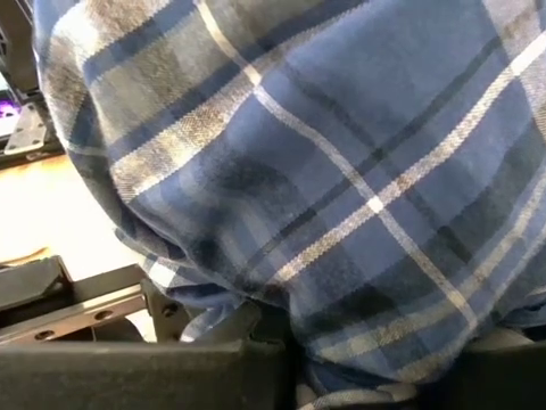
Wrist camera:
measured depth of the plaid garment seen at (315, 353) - 0.066 metres
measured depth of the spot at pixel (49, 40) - 0.067 metres
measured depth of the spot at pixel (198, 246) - 0.072 metres
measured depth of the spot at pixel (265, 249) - 0.067 metres
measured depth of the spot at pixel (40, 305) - 0.150 metres
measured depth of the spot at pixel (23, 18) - 0.434 metres
